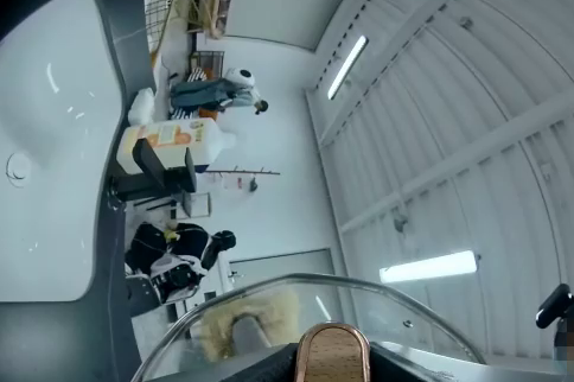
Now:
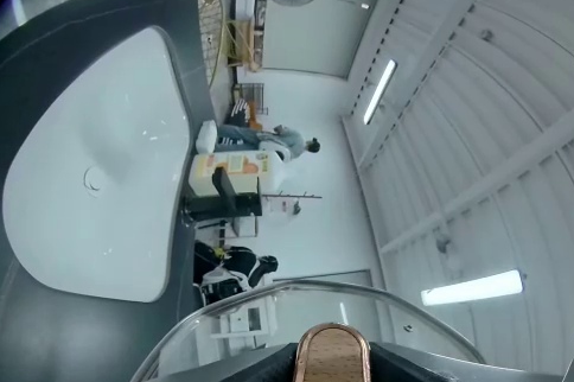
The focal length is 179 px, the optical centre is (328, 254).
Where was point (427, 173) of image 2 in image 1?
[388, 153]
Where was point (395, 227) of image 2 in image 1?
[355, 205]
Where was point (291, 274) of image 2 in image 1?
[247, 255]
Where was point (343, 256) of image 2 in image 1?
[301, 235]
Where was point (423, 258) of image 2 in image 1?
[382, 237]
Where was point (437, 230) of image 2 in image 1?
[395, 210]
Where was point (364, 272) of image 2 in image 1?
[324, 251]
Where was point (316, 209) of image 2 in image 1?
[273, 186]
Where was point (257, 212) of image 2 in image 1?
[193, 188]
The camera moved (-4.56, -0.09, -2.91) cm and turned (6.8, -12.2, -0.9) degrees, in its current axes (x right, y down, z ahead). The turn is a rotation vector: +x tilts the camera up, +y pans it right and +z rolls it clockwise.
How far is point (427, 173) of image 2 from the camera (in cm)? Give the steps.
Same point in image 1: (388, 153)
Lens distortion: too large to triangulate
Depth ≈ 217.9 cm
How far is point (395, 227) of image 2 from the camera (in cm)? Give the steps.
Same point in image 1: (355, 205)
Lens distortion: small
Corrected for the turn = (355, 205) rotated by (-6.8, 12.2, 0.9) degrees = (395, 226)
Shift in y = 226 - 227 = -1 px, too small to triangulate
Depth ≈ 301.8 cm
